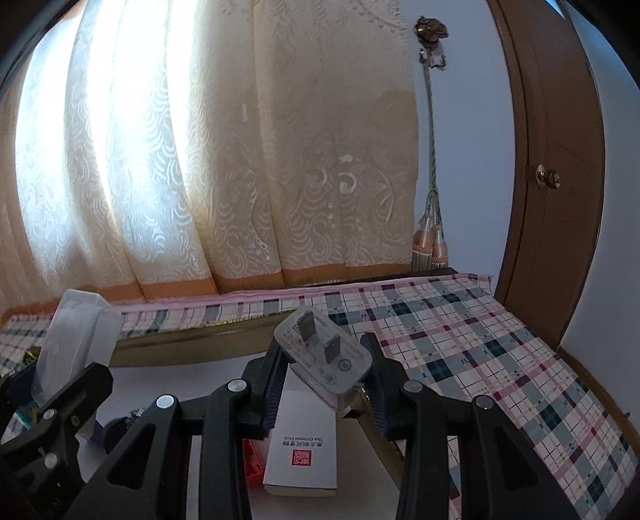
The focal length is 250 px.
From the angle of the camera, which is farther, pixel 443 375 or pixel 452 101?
pixel 452 101

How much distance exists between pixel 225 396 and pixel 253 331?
158 millimetres

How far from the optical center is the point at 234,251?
1.077 ft

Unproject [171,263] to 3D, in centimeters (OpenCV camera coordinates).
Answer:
(-22.3, -1.8, 31.4)

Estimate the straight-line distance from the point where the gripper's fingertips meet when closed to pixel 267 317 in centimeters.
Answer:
10.7

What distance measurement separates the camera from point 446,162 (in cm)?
36.9

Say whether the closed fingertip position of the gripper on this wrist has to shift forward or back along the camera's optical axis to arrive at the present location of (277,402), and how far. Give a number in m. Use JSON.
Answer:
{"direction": "back", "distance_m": 0.047}

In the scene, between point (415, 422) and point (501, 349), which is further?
point (501, 349)

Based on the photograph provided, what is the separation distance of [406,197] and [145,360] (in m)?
0.39

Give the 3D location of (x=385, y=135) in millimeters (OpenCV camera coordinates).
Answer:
(83, -184, 278)

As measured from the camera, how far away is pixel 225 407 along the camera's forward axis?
0.07 m

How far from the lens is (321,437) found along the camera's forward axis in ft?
0.41

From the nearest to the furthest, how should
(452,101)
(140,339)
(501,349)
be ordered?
(140,339) < (501,349) < (452,101)

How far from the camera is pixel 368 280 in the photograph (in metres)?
0.37

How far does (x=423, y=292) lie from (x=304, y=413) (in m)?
0.26

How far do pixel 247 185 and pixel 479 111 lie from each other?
0.47m

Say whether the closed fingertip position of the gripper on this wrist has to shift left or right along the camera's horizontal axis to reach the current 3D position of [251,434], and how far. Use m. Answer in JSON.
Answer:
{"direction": "left", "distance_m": 0.024}

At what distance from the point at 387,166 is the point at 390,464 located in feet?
1.06

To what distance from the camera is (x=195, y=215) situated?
0.30 metres

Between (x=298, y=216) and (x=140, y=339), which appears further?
(x=298, y=216)

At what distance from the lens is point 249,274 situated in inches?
13.68

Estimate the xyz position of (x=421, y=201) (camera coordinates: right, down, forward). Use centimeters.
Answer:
(17.0, -12.8, 38.8)

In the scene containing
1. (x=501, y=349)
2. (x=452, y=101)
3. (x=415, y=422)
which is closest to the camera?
(x=415, y=422)

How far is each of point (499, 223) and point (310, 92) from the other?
48.9 cm

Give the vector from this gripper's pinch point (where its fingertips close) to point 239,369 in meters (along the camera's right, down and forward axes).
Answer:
(-0.081, 0.052, 0.083)

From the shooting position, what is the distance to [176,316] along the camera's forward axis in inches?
11.77

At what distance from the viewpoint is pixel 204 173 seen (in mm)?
277
